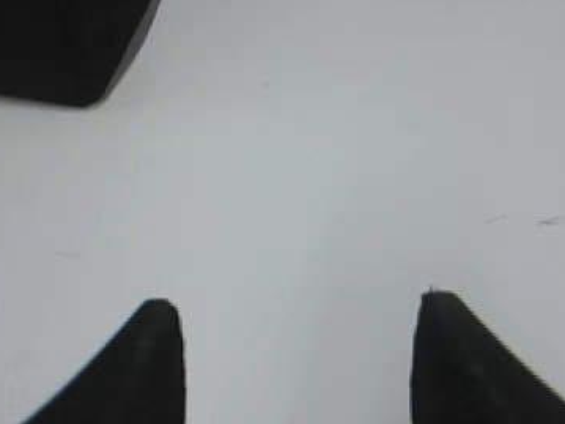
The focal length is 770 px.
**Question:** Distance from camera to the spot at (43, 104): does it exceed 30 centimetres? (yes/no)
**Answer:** yes

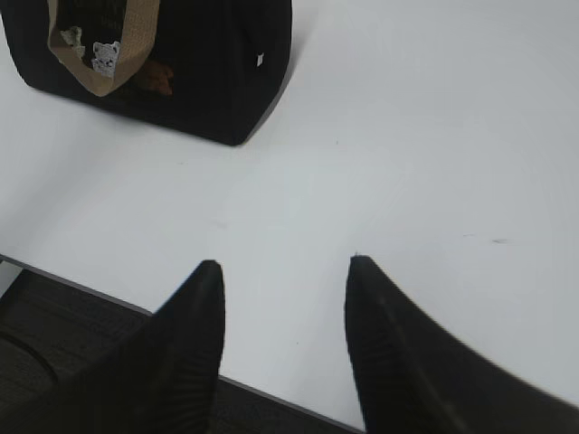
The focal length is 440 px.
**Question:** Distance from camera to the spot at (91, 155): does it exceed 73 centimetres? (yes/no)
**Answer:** no

